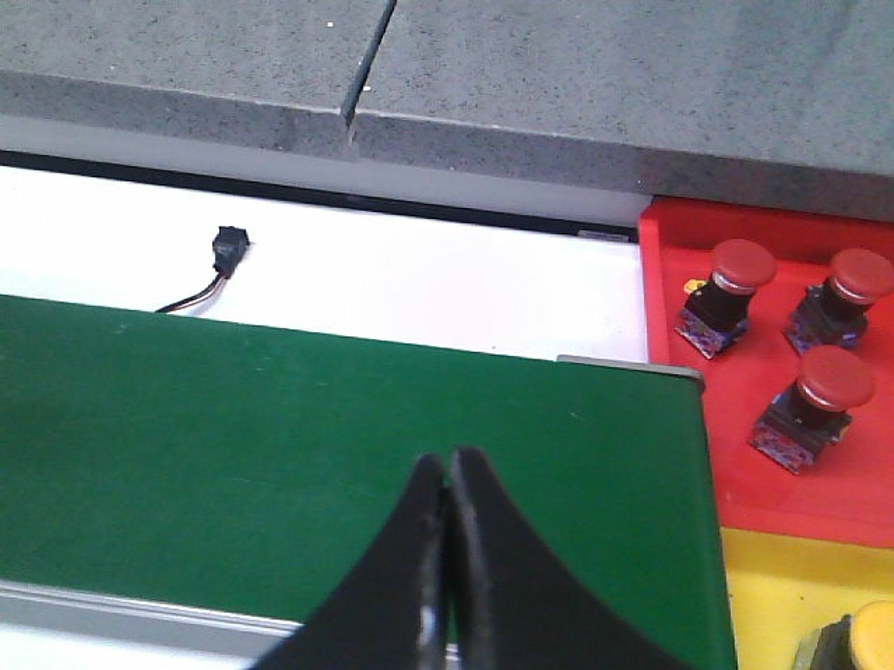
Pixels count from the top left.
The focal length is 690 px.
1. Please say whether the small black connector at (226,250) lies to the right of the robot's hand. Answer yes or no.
No.
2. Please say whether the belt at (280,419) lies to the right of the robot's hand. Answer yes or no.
No.
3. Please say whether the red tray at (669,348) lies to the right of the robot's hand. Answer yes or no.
Yes.
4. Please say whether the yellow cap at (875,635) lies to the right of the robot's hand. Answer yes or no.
Yes.
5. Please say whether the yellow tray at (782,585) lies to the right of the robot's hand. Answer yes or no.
Yes.
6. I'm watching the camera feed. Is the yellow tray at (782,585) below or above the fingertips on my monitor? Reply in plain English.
The yellow tray at (782,585) appears below the fingertips in the frame.
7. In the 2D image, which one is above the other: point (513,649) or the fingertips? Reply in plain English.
The fingertips appear above point (513,649) in the 2D image.
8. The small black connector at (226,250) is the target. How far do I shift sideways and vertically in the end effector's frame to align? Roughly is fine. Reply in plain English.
The gripper should go 0.16 m left and 0.05 m down.
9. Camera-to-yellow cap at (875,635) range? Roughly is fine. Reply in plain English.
The depth is 0.28 m.
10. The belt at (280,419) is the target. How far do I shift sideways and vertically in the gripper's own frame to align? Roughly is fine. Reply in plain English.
The alignment correction needed for the belt at (280,419) in gripper coordinates is 0.08 m left and 0.09 m down.
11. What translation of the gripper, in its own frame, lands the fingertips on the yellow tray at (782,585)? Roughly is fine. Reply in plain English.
The fingertips will meet the yellow tray at (782,585) after a gripper-frame move of 0.17 m right, 0.19 m down and 0.20 m forward.
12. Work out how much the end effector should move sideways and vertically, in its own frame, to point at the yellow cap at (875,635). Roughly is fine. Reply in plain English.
The alignment correction needed for the yellow cap at (875,635) in the gripper's frame is 0.17 m right and 0.15 m down.
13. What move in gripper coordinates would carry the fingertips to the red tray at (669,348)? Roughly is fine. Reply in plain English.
The TCP reaches the red tray at (669,348) after a tool-frame translation of 0.15 m right, 0.11 m down and 0.33 m forward.
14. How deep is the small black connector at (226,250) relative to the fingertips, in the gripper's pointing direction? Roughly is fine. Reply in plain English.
About 0.37 m, forward only.
